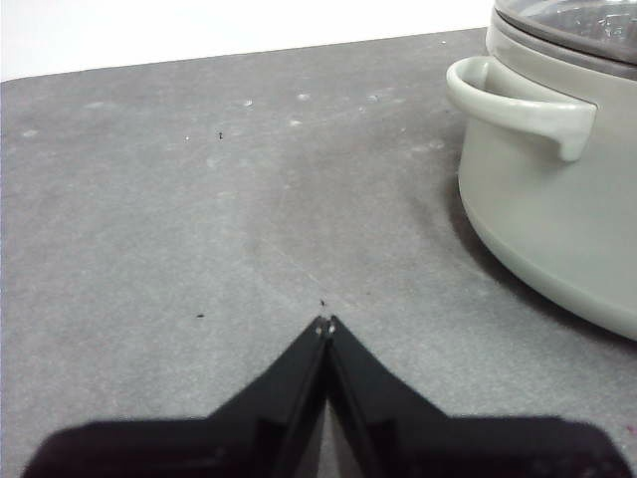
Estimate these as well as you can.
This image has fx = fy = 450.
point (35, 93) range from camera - 60.8 centimetres.
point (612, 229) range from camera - 18.9 centimetres.
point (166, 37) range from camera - 67.4 centimetres.
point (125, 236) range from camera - 33.2 centimetres.
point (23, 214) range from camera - 36.5 centimetres.
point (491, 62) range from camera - 22.2 centimetres.
